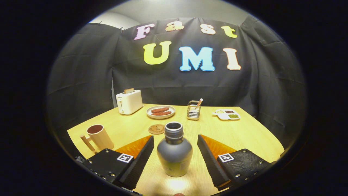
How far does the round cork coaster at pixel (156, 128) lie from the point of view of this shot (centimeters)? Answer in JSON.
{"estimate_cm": 39.8}
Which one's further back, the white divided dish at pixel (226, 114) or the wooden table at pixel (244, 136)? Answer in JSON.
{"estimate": "white divided dish"}
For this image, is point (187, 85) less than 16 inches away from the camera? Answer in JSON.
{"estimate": false}
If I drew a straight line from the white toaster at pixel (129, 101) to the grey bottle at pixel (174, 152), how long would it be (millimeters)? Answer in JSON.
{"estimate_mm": 573}
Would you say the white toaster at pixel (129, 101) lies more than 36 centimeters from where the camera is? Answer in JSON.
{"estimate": true}
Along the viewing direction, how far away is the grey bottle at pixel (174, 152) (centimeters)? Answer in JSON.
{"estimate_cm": 10.7}
